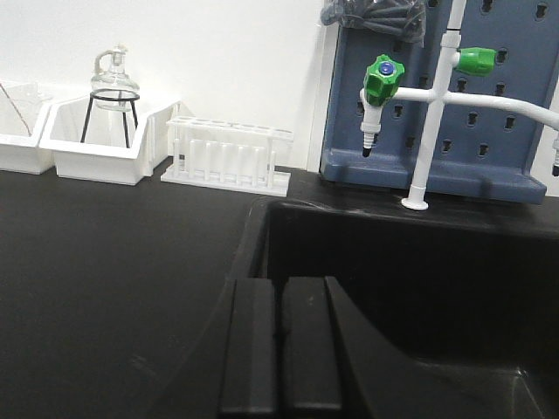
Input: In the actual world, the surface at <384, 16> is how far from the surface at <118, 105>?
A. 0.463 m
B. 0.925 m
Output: A
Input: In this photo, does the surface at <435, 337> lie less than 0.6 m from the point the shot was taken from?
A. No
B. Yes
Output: A
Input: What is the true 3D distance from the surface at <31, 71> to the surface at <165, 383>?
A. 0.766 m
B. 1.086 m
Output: A
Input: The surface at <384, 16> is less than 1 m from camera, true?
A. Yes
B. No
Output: A
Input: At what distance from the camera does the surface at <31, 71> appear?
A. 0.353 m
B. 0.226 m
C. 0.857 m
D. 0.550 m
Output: C
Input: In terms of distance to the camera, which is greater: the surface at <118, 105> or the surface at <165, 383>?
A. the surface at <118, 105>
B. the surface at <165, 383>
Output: A
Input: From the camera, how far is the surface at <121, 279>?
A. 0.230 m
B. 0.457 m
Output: B
